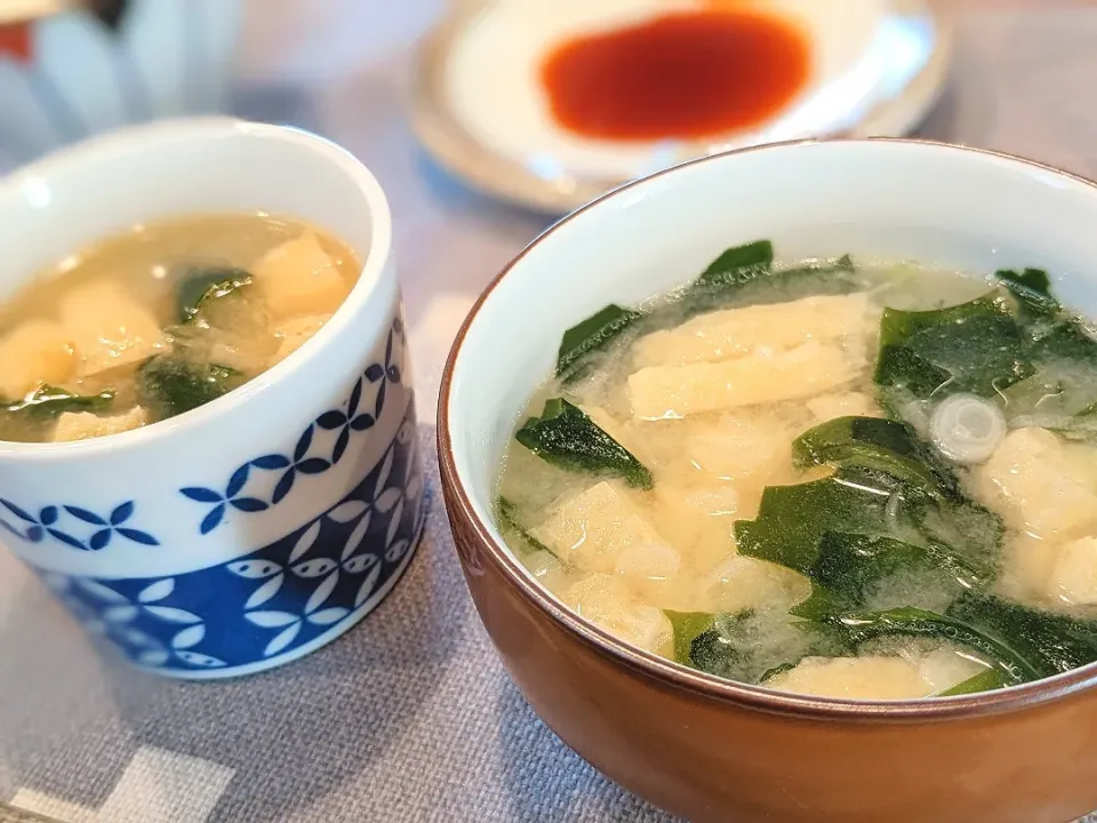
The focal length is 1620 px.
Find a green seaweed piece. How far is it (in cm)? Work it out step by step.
Position in the image: (941, 632)
Edges: (833, 618), (1043, 669)
Apparent span = sqrt((1043 - 833)^2 + (669 - 618)^2) = 216 px
True span: about 2.8 cm
Depth = focal length * true span / apparent span = 1620 * 2.8 / 216 = 21.0 cm
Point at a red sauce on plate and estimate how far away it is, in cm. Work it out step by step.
Position in the image: (677, 76)
Edges: (546, 92), (809, 57)
Apparent span = sqrt((809 - 546)^2 + (92 - 57)^2) = 265 px
True span: about 6.2 cm
Depth = focal length * true span / apparent span = 1620 * 6.2 / 265 = 37.9 cm
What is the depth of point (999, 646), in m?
0.210
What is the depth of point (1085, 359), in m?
0.249
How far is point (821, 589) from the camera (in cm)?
21.9
